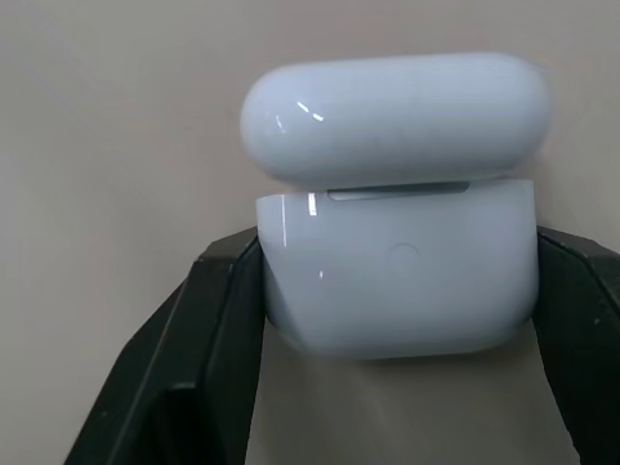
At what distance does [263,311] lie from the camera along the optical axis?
0.090 meters

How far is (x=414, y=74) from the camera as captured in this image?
7.2 cm

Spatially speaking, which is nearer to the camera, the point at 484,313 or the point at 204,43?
the point at 484,313

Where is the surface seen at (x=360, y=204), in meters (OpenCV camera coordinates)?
(0.008, -0.005, 0.081)

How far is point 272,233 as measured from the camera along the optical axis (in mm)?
85

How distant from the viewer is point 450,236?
79 mm

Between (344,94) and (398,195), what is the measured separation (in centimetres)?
1.9

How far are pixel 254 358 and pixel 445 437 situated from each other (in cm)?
3.7

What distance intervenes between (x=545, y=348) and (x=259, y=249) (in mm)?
50

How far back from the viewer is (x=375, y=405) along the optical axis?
0.092 meters

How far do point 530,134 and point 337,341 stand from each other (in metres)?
0.044

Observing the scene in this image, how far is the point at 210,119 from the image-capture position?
10.4cm

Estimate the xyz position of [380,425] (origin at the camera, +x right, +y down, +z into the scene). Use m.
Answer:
(0.013, 0.035, 0.092)

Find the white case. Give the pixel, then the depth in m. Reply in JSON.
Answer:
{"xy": [397, 287], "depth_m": 0.079}

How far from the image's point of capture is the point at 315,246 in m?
0.082

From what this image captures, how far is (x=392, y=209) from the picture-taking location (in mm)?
81

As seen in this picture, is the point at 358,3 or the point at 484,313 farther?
the point at 358,3
